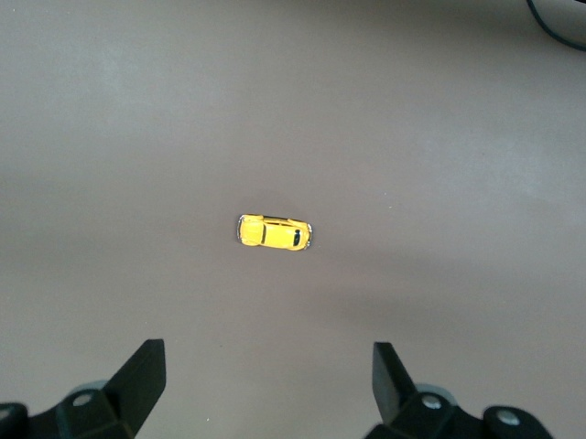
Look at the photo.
<question>Checking: how far is the spot at (483, 39) from my camera right now? I need it in mm. Answer in JSON.</question>
<answer>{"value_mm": 524}</answer>
<question>What distance is the spot at (65, 414) from the camera at? I need it in mm. Answer in JSON.</question>
<answer>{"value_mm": 100}</answer>
<question>Range to the spot at (40, 64)? I need it in mm. Answer in JSON.</question>
<answer>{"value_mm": 506}</answer>
<question>I'm checking: the spot at (282, 80) further than 300 mm from the camera? Answer in JSON.</question>
<answer>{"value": true}</answer>
<question>Tell me the distance from the viewpoint to the spot at (215, 269). I need it in mm. Answer in JSON.</question>
<answer>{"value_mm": 569}</answer>
<question>From where this photo was taken, how far away is the spot at (374, 63)? I need it in mm. Answer in JSON.</question>
<answer>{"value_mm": 524}</answer>
<question>What is the true 3D distance from the spot at (196, 328) to the spot at (215, 269)? I need it in mm. Answer in JSON.</question>
<answer>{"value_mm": 108}</answer>
<question>depth of the spot at (196, 328)
I need it in mm. Answer in JSON.</question>
<answer>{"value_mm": 585}</answer>
